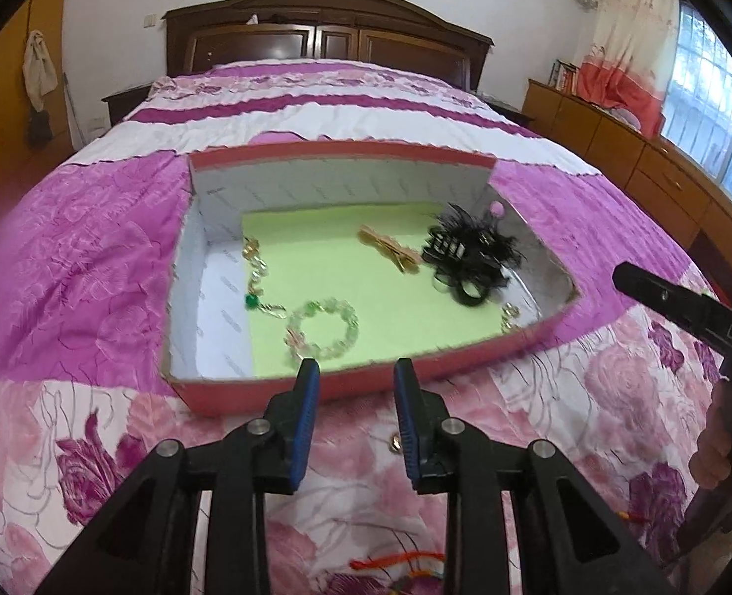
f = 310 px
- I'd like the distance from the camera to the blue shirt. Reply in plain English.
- I don't see a blue shirt.
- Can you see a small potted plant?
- No.
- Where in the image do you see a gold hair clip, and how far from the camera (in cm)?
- (387, 249), 25.8cm
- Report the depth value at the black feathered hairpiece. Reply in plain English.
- Its depth is about 22.6cm.
